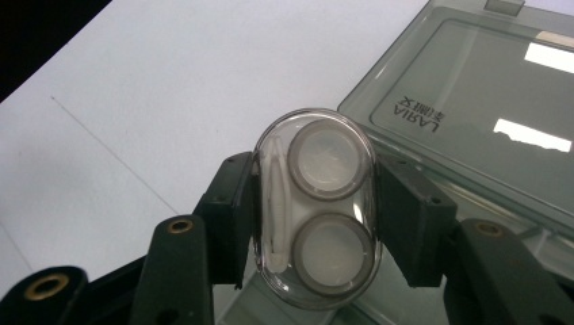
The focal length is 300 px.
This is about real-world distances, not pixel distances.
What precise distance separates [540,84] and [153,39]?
0.30 metres

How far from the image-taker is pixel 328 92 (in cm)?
20.4

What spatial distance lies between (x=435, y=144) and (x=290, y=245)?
0.408ft

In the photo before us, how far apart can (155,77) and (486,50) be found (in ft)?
0.81

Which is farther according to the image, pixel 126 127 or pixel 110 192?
pixel 126 127

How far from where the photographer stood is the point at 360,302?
0.479 ft

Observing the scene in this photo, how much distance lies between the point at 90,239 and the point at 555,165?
28.3 centimetres

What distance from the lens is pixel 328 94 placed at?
8.00 inches

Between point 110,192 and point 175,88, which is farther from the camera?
point 175,88

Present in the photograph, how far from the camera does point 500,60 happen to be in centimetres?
17.9

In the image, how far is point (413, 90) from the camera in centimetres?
18.3

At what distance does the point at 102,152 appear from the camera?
0.757 ft

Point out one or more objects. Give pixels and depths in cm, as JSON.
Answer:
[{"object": "box lid", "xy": [474, 115], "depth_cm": 16.9}]

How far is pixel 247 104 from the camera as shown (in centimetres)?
21.6

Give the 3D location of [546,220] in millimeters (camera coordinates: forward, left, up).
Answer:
(141, -125, -28)

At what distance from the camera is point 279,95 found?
0.21 metres

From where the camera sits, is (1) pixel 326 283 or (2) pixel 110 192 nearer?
(1) pixel 326 283

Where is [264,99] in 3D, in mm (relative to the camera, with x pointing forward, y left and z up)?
(214, 16, 45)
